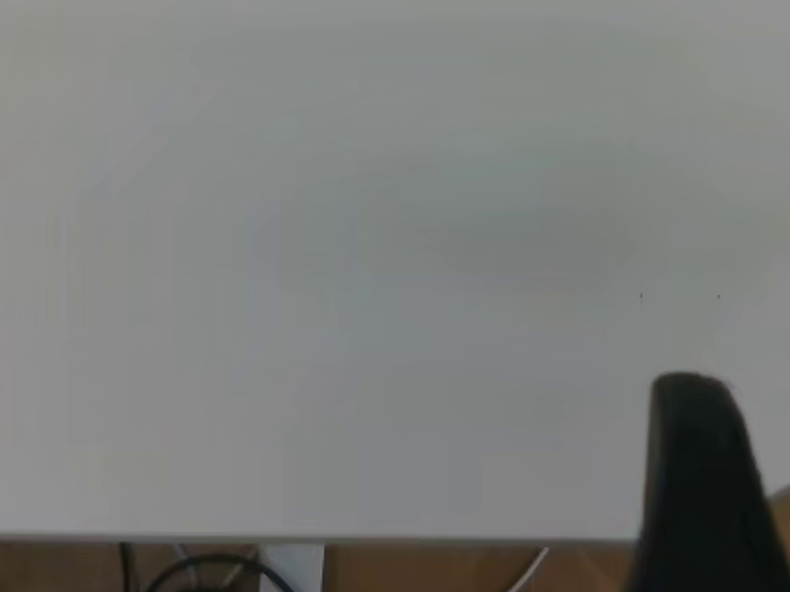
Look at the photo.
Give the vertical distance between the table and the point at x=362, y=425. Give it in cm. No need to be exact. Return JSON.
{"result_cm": 0}
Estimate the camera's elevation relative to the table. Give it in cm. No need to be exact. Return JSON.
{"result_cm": 46}
